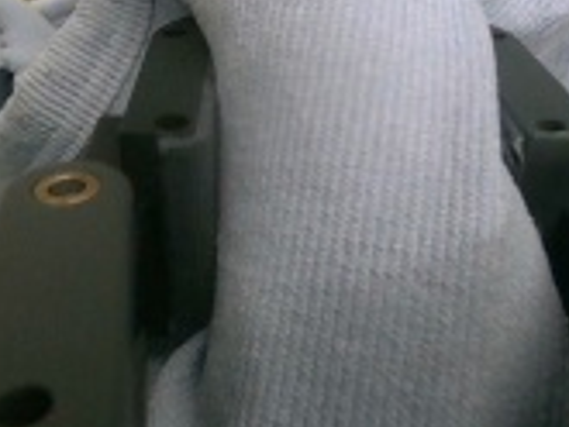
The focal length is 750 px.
### quick q: the surface at (287, 246) under 20 centimetres from the cam?
Yes.

### How much distance lies between the surface at (208, 311) and the surface at (256, 167), point to point in cm? Just the number.
1.7

### Report the depth value at the surface at (67, 180). Answer in cm. Just the number.
7.9

### For this image, determine the depth of the surface at (15, 228). Answer in cm. Just the number.
7.1

### Tell me the distance between the camera and the surface at (153, 242). Answer in cm. Just the number.
8.3

### Say how far the surface at (84, 208) is from the surface at (67, 180). Answer in cm. Just the number.
0.7

